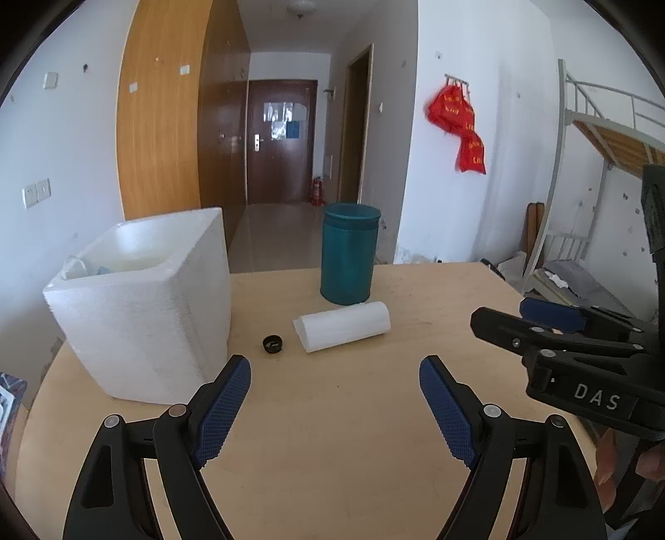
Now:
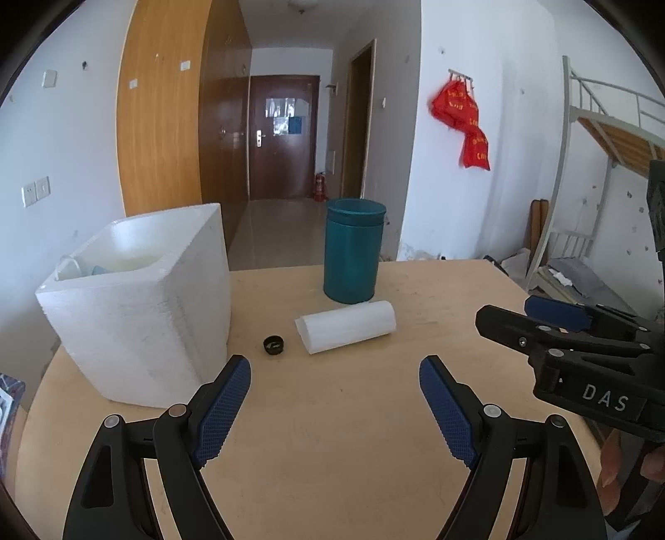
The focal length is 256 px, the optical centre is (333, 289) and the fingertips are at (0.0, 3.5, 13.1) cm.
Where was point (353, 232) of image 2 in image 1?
[349, 236]
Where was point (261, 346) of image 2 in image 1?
[261, 345]
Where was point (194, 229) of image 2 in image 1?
[197, 232]
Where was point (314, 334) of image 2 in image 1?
[312, 333]
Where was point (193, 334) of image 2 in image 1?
[197, 332]
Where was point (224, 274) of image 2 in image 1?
[225, 276]
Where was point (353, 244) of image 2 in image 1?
[349, 248]
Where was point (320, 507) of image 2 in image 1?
[318, 501]
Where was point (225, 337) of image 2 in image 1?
[226, 337]
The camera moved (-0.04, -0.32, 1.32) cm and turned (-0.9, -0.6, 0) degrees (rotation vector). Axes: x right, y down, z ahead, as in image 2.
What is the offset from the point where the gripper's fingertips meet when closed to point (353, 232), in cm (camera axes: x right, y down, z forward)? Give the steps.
Same point in image 1: (349, 236)
Lens distortion: small
Corrected for the turn = (349, 236) rotated by (0.9, 0.6, 0) degrees = (352, 232)
Shift in x = 352 - 353 = -1 px, too small to triangulate
Depth by eye ~ 33.4 cm
Right of the camera = (x - centre x) * depth / focal length = (353 - 333) * 33.4 / 256 = 2.6 cm
Down from the camera = (y - centre y) * depth / focal length = (232 - 289) * 33.4 / 256 = -7.4 cm
Offset = (right, down, depth) - fingertips = (2.6, -7.4, 33.4) - (0.0, 3.5, 13.1) = (2.6, -10.9, 20.3) cm
Between the fingers? no
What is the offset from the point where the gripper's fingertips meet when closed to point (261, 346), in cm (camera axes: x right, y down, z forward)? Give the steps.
Same point in image 1: (261, 345)
Lens distortion: small
Corrected for the turn = (261, 345) rotated by (0.9, 0.6, 0) degrees = (264, 341)
Shift in y = 341 - 346 = -5 px, too small to triangulate
Depth by eye ~ 30.6 cm
Right of the camera ~ -9.0 cm
Down from the camera ~ 7.2 cm
Offset = (right, down, depth) - fingertips = (-9.0, 7.2, 30.6) - (0.0, 3.5, 13.1) = (-9.0, 3.7, 17.5) cm
Between the fingers? no
